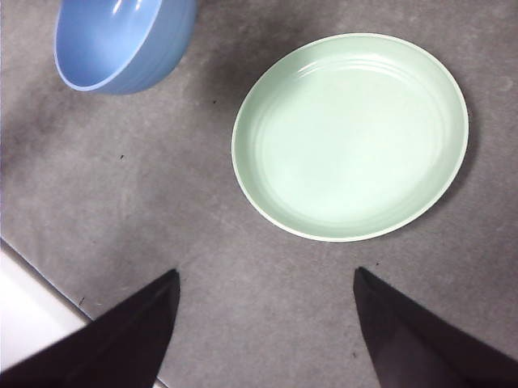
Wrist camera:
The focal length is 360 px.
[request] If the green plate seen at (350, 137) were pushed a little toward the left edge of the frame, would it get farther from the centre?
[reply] no
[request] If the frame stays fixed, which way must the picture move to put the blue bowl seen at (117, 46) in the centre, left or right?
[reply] right
